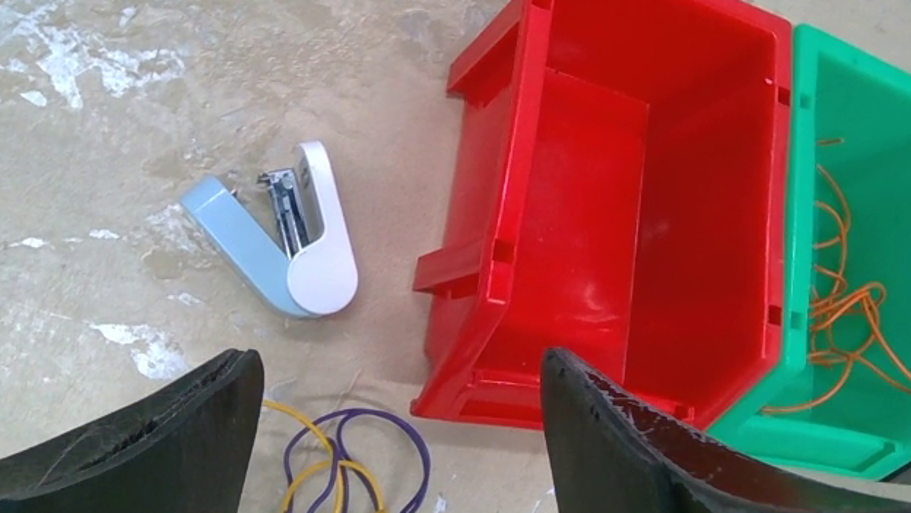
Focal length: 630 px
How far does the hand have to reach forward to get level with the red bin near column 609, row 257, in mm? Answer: 121 mm forward.
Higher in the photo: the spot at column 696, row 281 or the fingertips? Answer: The spot at column 696, row 281 is higher in the photo.
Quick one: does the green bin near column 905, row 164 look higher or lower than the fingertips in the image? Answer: The green bin near column 905, row 164 is higher in the image.
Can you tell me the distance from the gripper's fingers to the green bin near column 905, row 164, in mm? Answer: About 304 mm straight-line.
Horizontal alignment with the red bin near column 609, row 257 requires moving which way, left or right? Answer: Right, as far as I can tell.
